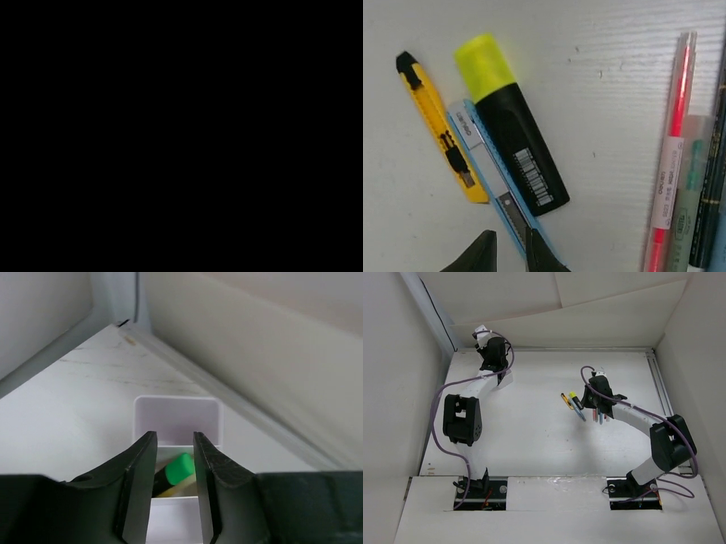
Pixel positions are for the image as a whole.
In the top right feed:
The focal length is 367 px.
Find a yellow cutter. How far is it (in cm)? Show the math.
Location: (441, 132)
Edges: (402, 53), (483, 202)
Apparent size = √((483 - 402)² + (202 - 53)²) = 170 px
Real size ≈ 10.5 cm
Distance = focal length × real size / apparent size = 367 × 10.5 / 170 = 22.7 cm
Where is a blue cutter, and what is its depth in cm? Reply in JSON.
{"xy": [485, 151], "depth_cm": 21.4}
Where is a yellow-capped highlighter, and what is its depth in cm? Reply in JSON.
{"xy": [518, 140], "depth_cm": 20.2}
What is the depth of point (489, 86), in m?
0.20
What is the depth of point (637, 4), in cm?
19.1
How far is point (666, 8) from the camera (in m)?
0.19
